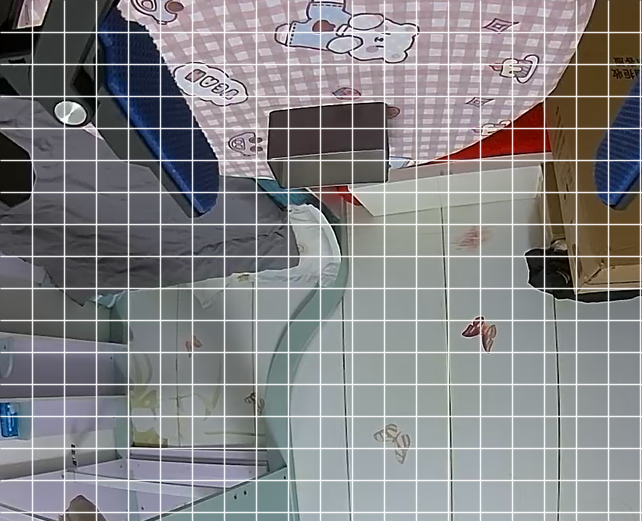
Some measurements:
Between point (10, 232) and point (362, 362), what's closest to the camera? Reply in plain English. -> Out of point (10, 232) and point (362, 362), closest to the camera is point (10, 232).
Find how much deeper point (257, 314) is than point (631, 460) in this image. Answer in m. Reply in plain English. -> Subtracting the depth of point (631, 460) from that of point (257, 314) gives 0.65 metres.
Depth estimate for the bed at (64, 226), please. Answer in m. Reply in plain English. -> From the viewpoint of this photo, the bed at (64, 226) is 1.34 metres away.
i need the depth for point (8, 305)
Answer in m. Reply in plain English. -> Measured from the camera, point (8, 305) is 1.61 metres away.
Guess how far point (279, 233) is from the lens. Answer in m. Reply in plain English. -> Point (279, 233) sits 1.59 metres from the camera.
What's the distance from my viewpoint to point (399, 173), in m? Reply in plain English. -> The estimated depth of point (399, 173) from the camera is 1.53 metres.
